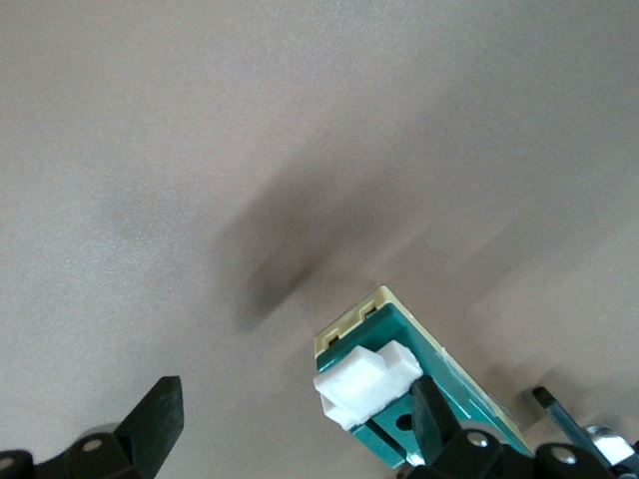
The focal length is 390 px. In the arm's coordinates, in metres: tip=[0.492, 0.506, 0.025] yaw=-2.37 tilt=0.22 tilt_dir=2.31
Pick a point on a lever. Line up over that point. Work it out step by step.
Lever: pixel (368, 383)
Going straight down, the gripper lands at: (299, 345)
Gap right in the image ≈ 0.029 m
Gap up in the image ≈ 0.012 m, after correcting for the viewing angle (in raw pixels, the point is below the landing spot)
Image right, in the arm's axes = (cos(yaw), sin(yaw)) = (cos(-2.37), sin(-2.37)) = (-0.717, -0.697)
Image up, in the arm's axes = (-sin(yaw), cos(yaw)) = (0.697, -0.717)
Move = gap right × image right + gap up × image up = 0.029 × (-0.717, -0.697) + 0.012 × (0.697, -0.717) = (-0.012, -0.029) m
Goal = tip + move = (0.492, 0.506) + (-0.012, -0.029) = (0.480, 0.477) m
Length of the move = √((-0.012)² + (-0.029)²) = 0.031 m
Lined up before moving (within 0.02 m)? 0.031 ≥ 0.02, so no
